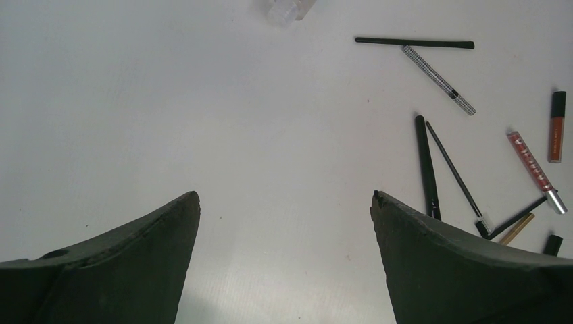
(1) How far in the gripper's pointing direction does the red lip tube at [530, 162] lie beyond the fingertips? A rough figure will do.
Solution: around 17 centimetres
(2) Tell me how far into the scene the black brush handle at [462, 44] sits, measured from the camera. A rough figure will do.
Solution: around 39 centimetres
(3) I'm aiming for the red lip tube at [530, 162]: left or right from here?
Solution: right
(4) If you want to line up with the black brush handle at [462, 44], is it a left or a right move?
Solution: right
